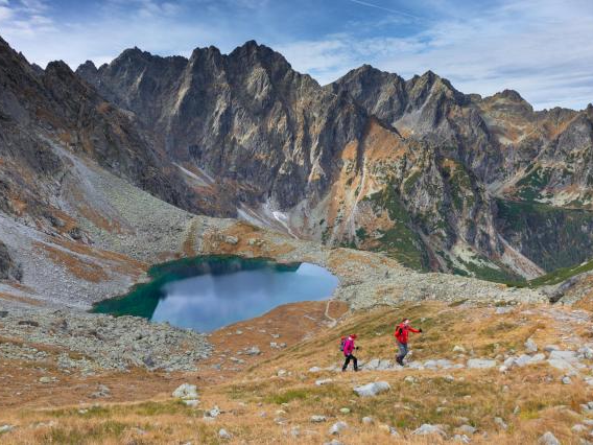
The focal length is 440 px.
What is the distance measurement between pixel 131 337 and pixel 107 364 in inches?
626

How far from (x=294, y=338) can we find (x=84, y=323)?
110 feet

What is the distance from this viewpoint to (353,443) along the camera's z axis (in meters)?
14.4

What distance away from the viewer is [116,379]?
40926 millimetres

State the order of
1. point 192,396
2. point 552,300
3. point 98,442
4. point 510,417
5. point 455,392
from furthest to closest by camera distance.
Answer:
point 552,300
point 192,396
point 455,392
point 510,417
point 98,442

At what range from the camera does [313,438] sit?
1548cm

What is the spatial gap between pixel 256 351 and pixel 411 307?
85.0 ft

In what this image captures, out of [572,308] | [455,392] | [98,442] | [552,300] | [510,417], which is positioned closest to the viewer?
[98,442]

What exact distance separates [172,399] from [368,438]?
14.6m

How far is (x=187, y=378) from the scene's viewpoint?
47.7 m

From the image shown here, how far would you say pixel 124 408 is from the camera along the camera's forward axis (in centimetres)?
2174

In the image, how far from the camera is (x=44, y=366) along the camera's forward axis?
40.4 metres

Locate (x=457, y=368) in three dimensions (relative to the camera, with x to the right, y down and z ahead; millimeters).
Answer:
(9730, 8803, 27010)

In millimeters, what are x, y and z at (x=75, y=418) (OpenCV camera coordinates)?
(-9514, 8436, 18907)

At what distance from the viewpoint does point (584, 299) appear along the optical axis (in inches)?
1862

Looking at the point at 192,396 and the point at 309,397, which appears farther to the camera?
the point at 192,396

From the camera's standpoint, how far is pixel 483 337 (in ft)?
104

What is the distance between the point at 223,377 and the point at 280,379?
71.6 ft

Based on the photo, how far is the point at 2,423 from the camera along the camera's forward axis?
18084 mm

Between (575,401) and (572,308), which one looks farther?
(572,308)

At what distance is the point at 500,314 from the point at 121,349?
4422 cm

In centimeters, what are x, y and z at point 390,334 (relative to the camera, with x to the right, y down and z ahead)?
(930, 1108, 4396)

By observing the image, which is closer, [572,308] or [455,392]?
[455,392]
